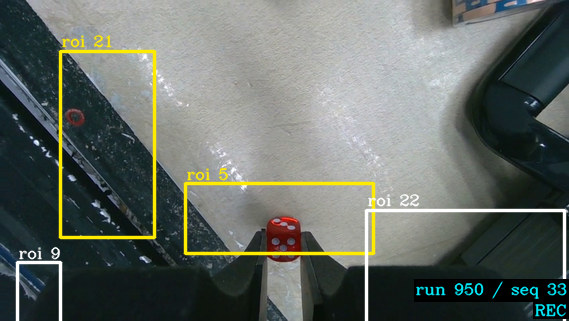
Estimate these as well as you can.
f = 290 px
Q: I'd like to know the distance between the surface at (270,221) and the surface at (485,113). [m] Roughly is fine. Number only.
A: 0.11
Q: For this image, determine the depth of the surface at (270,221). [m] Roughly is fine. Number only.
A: 0.15
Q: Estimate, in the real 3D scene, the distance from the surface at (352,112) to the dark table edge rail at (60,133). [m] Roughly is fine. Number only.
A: 0.15
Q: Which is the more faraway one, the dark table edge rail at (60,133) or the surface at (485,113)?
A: dark table edge rail at (60,133)
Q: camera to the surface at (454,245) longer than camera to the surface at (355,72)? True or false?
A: True
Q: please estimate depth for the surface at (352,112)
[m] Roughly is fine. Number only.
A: 0.15
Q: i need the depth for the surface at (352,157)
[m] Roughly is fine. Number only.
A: 0.15
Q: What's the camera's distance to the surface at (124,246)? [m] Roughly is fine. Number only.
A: 0.16
